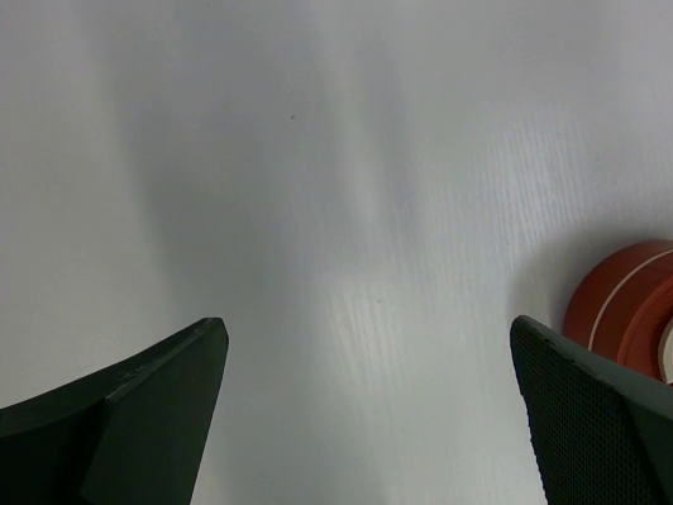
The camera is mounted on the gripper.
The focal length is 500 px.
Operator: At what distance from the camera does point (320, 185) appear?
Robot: about 28 cm
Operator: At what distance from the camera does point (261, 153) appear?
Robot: about 27 cm
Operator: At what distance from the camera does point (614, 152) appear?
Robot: about 28 cm
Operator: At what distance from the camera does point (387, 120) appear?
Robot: about 27 cm
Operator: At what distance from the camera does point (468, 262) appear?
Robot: about 29 cm
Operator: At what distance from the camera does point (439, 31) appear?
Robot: about 26 cm
